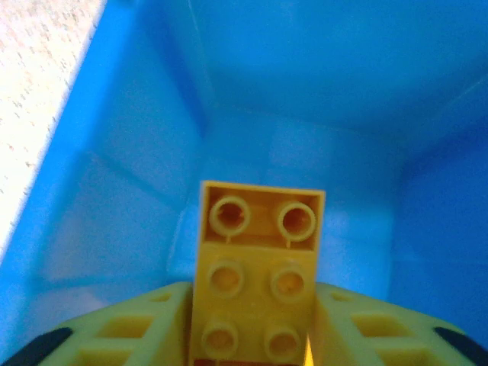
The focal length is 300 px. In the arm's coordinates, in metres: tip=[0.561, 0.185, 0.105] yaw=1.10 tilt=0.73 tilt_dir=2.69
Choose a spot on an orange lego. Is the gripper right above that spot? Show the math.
Orange lego: at (259, 260)
Going straight down, the gripper lands at: (249, 296)
Offset right in the image: about 0.003 m
Offset up in the image: about 0.010 m
Image right, in the arm's axes = (cos(yaw), sin(yaw)) = (cos(1.10), sin(1.10)) = (0.454, 0.891)
Image up, in the arm's axes = (-sin(yaw), cos(yaw)) = (-0.891, 0.454)
Move = offset right * image right + offset up * image up = 0.003 * (0.454, 0.891) + 0.010 * (-0.891, 0.454) = (-0.008, 0.007) m
New position = tip + move = (0.561, 0.185) + (-0.008, 0.007) = (0.553, 0.192) m
Distance to move = sqrt((-0.008)^2 + 0.007^2) = 0.011 m
Lined up (within 0.02 m)? 0.011 < 0.02, so yes
